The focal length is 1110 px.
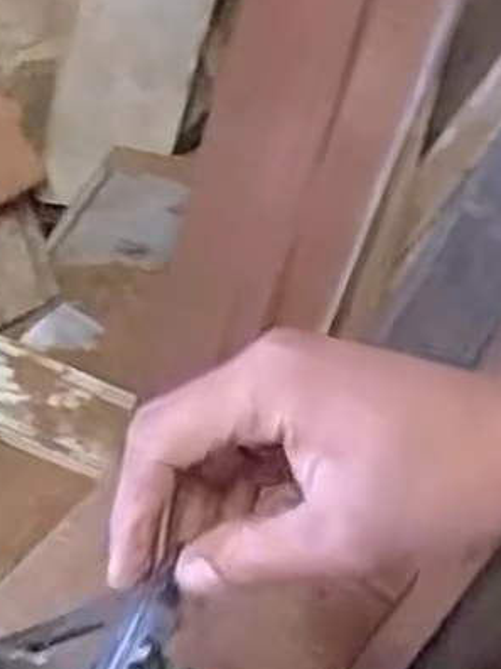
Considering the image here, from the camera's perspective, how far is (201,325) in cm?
164.2

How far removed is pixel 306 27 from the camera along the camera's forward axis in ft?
4.486

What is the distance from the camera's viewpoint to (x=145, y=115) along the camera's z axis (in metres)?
1.489

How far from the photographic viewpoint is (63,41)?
1450 millimetres

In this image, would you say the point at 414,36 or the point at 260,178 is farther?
the point at 260,178

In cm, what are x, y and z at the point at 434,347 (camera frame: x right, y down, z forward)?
(19.1, 1.3, 119.7)

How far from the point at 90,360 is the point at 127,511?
1224 mm

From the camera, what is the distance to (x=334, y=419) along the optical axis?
1.132 ft

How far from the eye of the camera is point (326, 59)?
4.532 ft

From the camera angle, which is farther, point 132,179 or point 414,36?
point 132,179

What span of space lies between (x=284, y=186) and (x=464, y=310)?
398 mm

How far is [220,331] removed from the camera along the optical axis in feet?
5.402

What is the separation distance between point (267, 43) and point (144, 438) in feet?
3.603

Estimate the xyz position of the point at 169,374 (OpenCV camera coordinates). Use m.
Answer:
(-0.123, 0.060, 1.677)

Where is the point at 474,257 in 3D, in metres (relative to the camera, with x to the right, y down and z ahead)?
(0.220, -0.077, 1.127)

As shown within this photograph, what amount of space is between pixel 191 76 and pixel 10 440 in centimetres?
51.3

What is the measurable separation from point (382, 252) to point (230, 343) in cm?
40.4

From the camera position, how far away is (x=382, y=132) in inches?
51.97

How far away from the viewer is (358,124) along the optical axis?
131.1 cm

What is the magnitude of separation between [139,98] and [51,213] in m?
0.203
